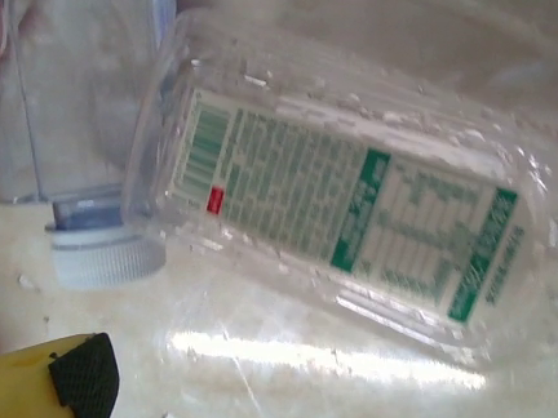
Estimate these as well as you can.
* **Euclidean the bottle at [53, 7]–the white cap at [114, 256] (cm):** 8.5
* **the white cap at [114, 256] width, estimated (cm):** 1.7
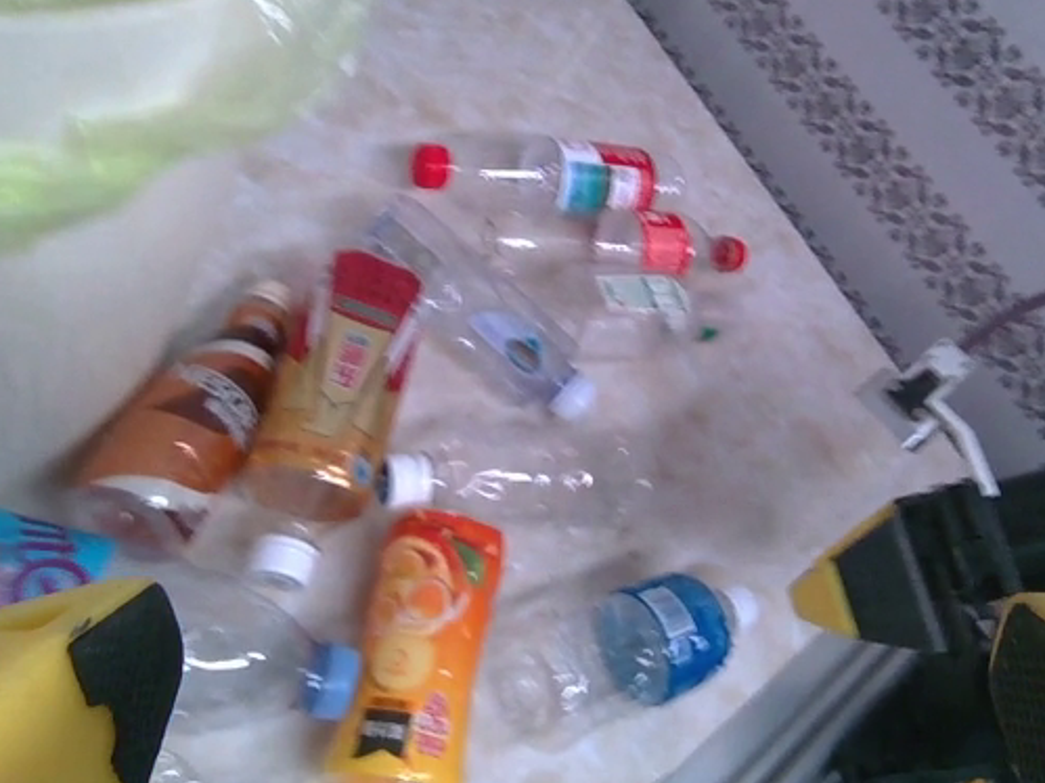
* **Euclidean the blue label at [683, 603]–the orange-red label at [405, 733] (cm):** 16.8
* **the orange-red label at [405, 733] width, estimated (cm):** 5.4
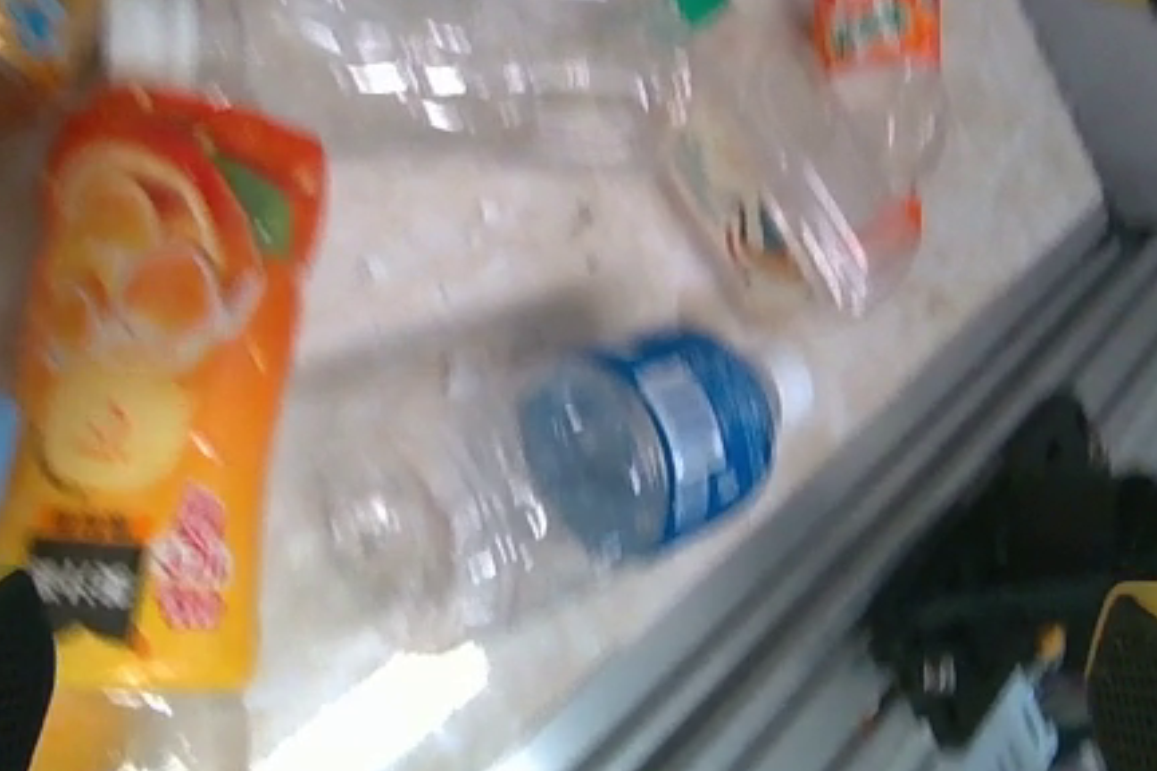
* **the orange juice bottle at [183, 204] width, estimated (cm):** 5.2
